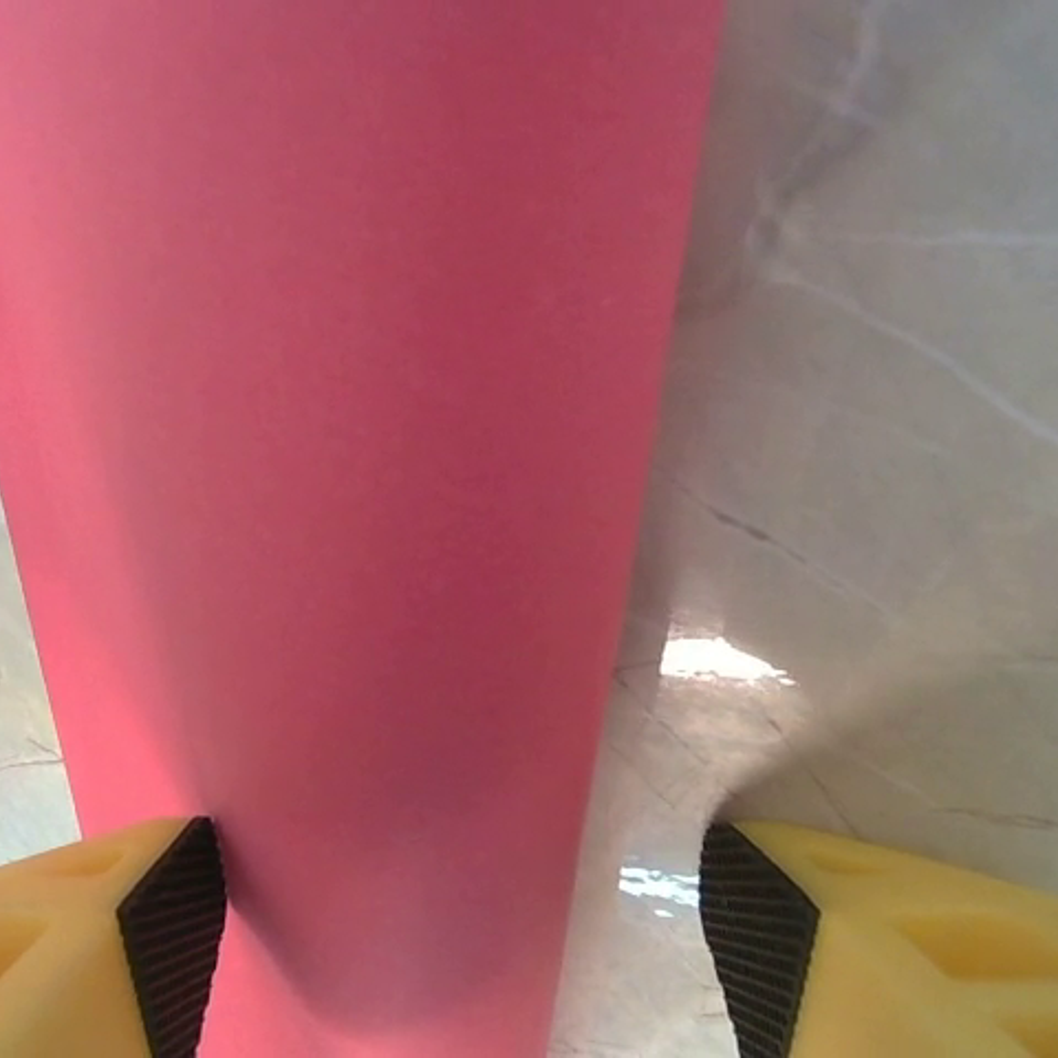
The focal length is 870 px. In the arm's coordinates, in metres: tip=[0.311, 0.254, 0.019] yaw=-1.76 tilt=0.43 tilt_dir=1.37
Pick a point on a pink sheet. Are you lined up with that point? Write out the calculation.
Pink sheet: at (318, 274)
Where the gripper would land: (492, 813)
Gap right in the picture ≈ -0.016 m
Gap up in the picture ≈ 0.059 m
Picture right, in the arm's axes = (cos(yaw), sin(yaw)) = (cos(-1.76), sin(-1.76)) = (-0.188, -0.982)
Picture up, in the arm's axes = (-sin(yaw), cos(yaw)) = (0.982, -0.188)
Move = gap right × picture right + gap up × picture up = -0.016 × (-0.188, -0.982) + 0.059 × (0.982, -0.188) = (0.061, 0.005) m
Goal = tip + move = (0.311, 0.254) + (0.061, 0.005) = (0.372, 0.259) m
Distance to move = √(0.061² + 0.005²) = 0.061 m
Lined up (within 0.02 m)? 0.061 ≥ 0.02, so no
